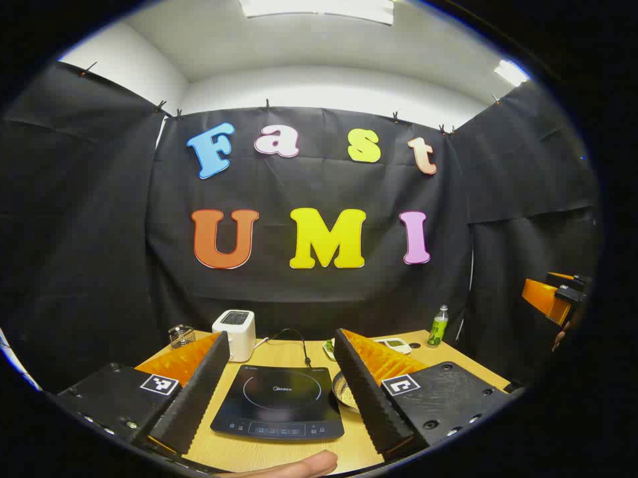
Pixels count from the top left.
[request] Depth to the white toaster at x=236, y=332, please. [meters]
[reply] about 0.540m
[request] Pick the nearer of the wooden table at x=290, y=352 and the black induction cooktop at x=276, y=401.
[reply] the black induction cooktop
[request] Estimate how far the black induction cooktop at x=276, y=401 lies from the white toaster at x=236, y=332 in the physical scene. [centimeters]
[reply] about 27.5cm
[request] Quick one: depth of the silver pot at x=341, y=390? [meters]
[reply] about 0.399m
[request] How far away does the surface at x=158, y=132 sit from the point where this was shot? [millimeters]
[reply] about 742mm
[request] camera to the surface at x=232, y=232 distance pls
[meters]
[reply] about 0.855m
